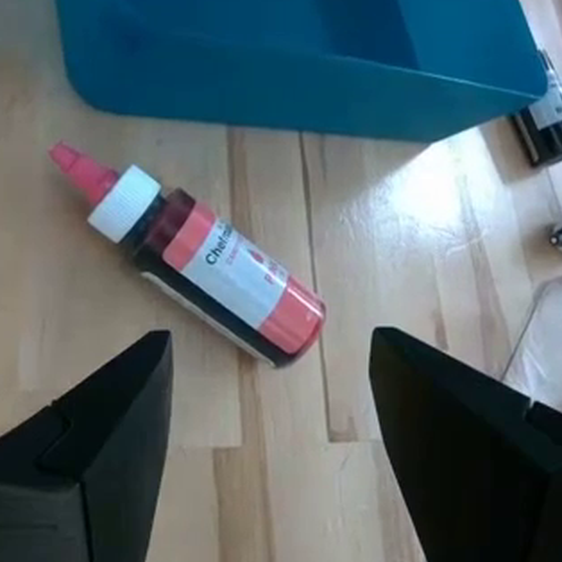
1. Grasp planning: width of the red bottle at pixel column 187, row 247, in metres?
0.033 metres
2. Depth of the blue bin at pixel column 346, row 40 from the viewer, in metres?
0.343 metres
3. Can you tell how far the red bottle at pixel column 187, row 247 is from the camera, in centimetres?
20.6 centimetres
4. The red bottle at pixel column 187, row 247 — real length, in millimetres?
117 millimetres
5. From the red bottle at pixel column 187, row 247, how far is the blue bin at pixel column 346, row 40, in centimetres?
20.4 centimetres
